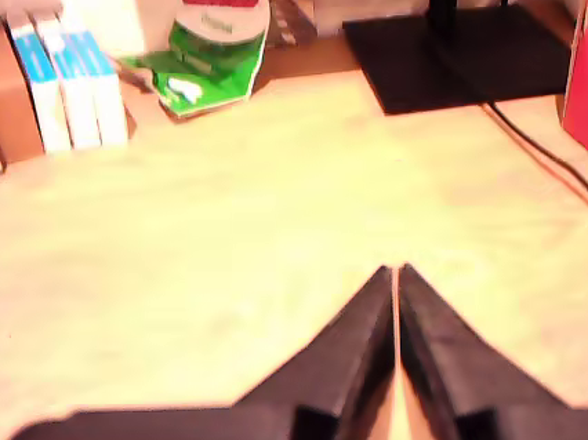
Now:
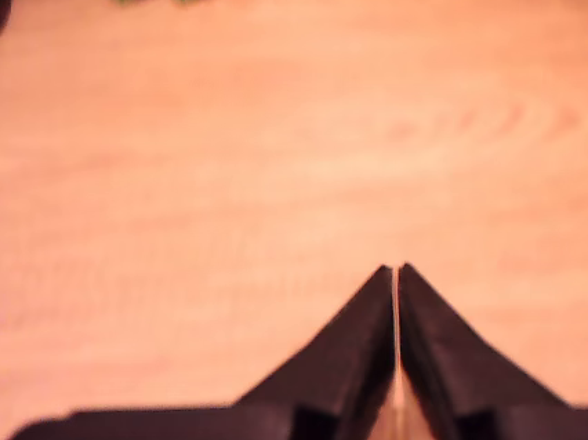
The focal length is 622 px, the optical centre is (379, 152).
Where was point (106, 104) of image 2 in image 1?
out of view
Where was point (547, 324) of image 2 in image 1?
out of view
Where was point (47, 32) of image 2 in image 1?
out of view
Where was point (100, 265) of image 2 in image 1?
out of view
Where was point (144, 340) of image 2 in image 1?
out of view
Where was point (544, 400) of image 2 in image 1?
on the gripper
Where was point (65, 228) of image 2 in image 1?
out of view
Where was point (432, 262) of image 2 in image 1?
out of view
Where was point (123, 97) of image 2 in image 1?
out of view
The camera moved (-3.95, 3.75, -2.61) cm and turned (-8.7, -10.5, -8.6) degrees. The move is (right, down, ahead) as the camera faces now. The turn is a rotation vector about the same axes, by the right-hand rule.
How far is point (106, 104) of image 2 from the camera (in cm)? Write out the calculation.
Same point in image 1: out of view, so can't triangulate
Estimated depth ≈ 35.8 cm
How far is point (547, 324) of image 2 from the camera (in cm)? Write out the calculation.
Same point in image 1: out of view, so can't triangulate
Estimated depth ≈ 24.6 cm
